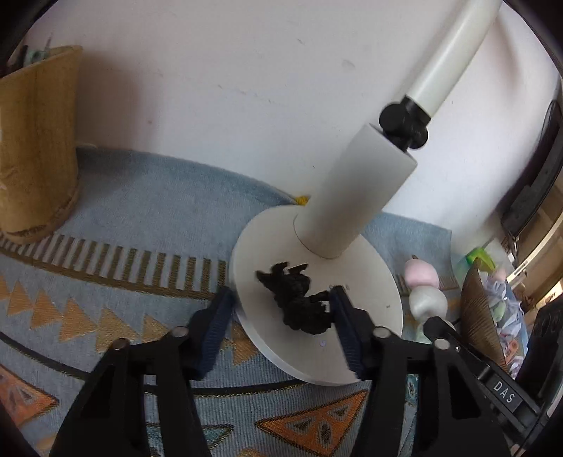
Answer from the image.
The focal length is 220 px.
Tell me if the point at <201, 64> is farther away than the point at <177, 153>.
no

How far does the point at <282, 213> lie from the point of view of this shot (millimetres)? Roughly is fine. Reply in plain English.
Roughly 195 millimetres.

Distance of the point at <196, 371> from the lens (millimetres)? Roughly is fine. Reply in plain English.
Close to 65 millimetres.

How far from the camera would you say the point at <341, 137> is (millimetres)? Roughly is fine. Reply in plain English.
Roughly 199 millimetres.

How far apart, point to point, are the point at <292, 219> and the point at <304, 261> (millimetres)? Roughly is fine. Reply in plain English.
approx 44 millimetres

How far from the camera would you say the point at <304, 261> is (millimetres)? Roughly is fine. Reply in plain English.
Close to 168 millimetres.

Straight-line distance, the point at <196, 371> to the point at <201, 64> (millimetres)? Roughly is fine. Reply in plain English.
Estimated: 198 millimetres.

